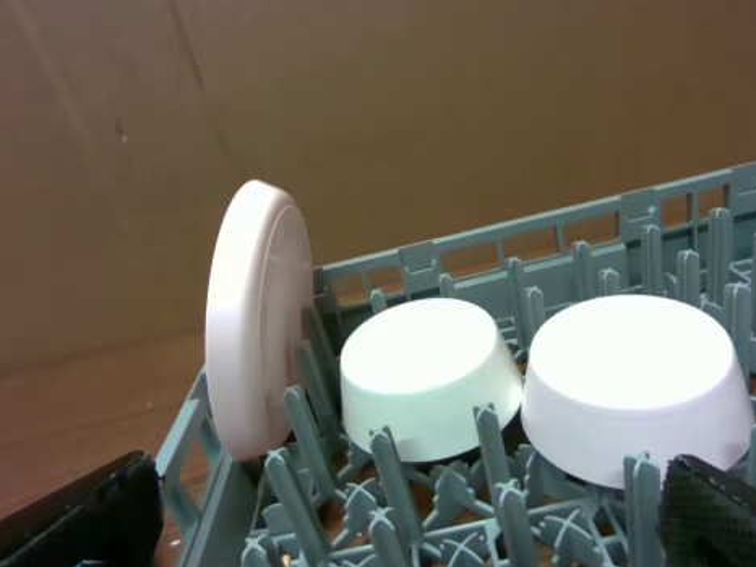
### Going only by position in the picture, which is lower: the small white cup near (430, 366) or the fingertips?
the fingertips

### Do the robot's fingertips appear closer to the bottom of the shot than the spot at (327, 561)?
no

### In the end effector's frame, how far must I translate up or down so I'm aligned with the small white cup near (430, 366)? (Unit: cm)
down 9.0

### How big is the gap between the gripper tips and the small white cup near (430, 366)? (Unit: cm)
20.0

